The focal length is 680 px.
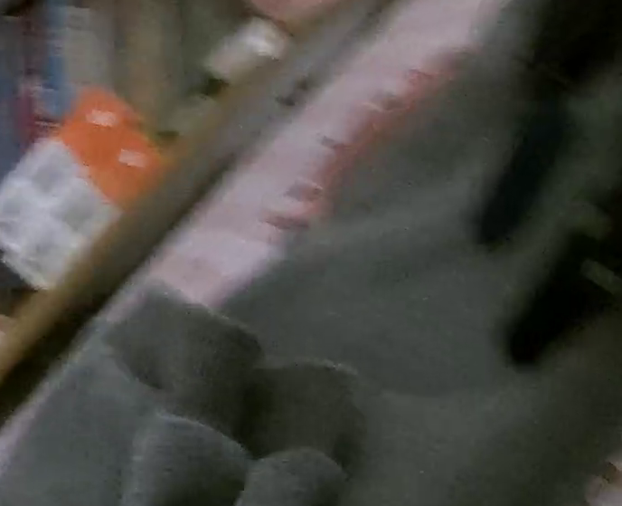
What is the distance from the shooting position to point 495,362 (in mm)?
182

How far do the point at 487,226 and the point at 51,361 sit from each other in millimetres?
449

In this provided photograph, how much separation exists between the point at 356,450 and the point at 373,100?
0.983ft

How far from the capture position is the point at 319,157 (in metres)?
0.43

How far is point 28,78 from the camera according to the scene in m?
0.53

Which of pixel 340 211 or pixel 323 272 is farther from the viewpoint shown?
pixel 340 211

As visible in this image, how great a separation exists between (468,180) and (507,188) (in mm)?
45

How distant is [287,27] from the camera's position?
1.868 feet

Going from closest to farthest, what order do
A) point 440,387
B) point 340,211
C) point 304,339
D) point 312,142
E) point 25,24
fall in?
point 440,387 → point 304,339 → point 340,211 → point 312,142 → point 25,24

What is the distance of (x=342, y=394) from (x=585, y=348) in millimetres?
76

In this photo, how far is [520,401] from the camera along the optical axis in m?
0.17

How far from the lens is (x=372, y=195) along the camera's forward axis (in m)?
0.29

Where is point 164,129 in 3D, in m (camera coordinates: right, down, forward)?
(-0.124, -0.110, 0.576)

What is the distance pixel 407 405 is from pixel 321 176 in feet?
0.74

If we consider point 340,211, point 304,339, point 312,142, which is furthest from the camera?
point 312,142

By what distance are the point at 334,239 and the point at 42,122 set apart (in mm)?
364

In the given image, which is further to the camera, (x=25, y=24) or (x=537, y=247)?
(x=25, y=24)

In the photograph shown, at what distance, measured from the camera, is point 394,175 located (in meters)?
0.29

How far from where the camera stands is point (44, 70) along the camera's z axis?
1.754 feet

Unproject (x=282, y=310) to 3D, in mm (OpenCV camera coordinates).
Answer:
(-11, 23, 269)

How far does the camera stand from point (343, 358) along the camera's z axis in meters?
0.23

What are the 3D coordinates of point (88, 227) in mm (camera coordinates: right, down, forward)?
(-173, -24, 513)

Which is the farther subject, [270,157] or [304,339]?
[270,157]
